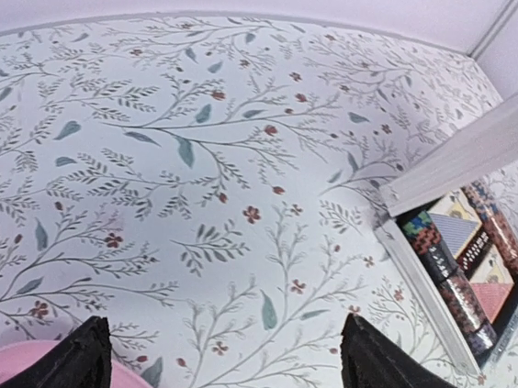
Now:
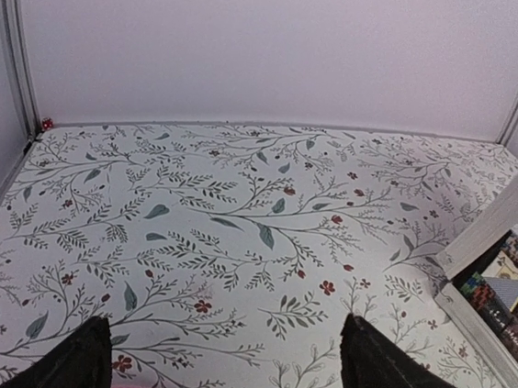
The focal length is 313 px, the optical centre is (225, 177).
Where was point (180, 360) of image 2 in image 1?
[93, 303]
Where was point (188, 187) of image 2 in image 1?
[103, 97]
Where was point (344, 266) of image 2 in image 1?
[274, 188]
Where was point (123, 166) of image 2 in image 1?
[35, 79]
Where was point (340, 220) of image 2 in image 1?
[274, 131]
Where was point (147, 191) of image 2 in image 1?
[59, 106]
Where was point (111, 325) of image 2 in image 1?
[25, 269]
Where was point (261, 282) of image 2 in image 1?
[176, 209]
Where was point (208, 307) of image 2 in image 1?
[119, 241]
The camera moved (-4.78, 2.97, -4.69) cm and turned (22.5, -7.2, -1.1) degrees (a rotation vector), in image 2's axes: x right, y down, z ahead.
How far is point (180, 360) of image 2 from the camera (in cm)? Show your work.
Same point in image 1: (93, 303)
Lens distortion: too large to triangulate
Depth ≈ 23.0 cm
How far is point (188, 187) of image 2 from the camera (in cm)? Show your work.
Same point in image 1: (103, 97)
Lens distortion: too large to triangulate
Depth ≈ 40.4 cm
